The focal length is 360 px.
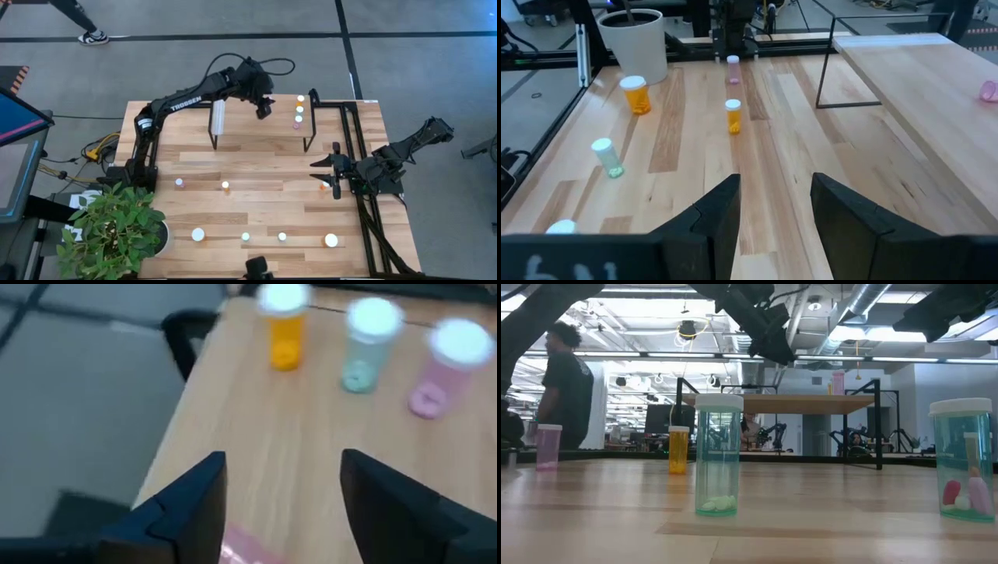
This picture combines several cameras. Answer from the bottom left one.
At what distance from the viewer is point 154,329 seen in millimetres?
1566

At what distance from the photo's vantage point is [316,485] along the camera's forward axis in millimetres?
208

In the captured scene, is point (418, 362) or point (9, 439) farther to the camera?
point (9, 439)

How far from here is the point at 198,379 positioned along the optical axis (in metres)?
0.247

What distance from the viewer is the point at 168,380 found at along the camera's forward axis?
4.696ft

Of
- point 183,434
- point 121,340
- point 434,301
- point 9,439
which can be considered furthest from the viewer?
point 121,340

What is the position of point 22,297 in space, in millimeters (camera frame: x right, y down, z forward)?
(-1132, -629, 1766)

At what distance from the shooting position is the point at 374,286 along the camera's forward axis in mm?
445

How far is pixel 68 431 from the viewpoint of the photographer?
54.71 inches

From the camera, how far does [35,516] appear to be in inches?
49.52

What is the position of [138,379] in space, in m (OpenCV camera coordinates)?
(-0.444, -0.179, 1.453)

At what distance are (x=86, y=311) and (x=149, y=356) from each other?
455mm

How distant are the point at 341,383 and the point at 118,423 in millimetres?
1270

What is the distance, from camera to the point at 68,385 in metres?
1.486

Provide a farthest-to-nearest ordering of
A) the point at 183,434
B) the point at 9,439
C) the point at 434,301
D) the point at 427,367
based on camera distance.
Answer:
the point at 9,439 → the point at 434,301 → the point at 183,434 → the point at 427,367

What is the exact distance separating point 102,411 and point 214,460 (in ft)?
4.678

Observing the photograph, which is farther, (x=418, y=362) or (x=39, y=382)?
(x=39, y=382)

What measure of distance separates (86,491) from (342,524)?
4.097ft

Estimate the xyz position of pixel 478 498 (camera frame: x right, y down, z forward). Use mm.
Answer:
(124, 40, 195)

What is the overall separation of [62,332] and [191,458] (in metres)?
1.680

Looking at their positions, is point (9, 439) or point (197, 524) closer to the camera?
point (197, 524)

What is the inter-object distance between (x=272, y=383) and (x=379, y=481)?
162 millimetres

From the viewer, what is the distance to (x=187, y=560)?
0.067 m
